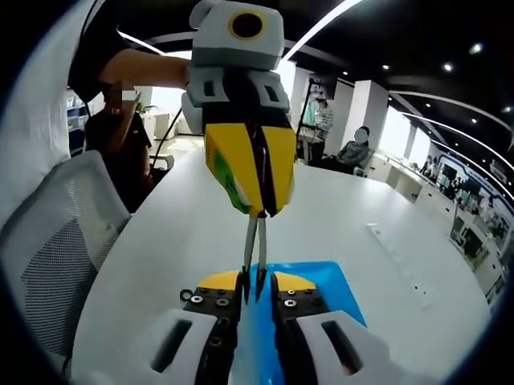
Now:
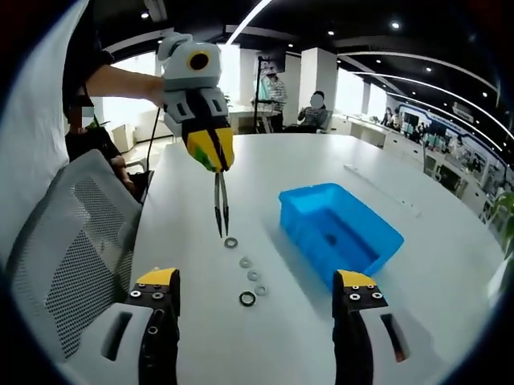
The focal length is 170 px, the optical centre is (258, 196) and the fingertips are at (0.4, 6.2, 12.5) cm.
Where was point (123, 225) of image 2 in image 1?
[104, 233]
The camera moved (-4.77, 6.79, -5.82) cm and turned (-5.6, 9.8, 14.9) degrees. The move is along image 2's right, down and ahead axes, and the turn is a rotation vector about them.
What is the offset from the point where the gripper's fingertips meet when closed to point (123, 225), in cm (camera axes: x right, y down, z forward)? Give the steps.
Match in image 1: (104, 233)
Lens distortion: too large to triangulate
Depth by eye ≈ 22.5 cm
Right of the camera ≈ -23.7 cm
Down from the camera ≈ 5.2 cm
Offset = (right, down, depth) - fingertips = (-23.7, 5.2, 22.5) - (0.4, 6.2, 12.5) = (-24.1, -1.0, 10.0) cm
Between the fingers? no
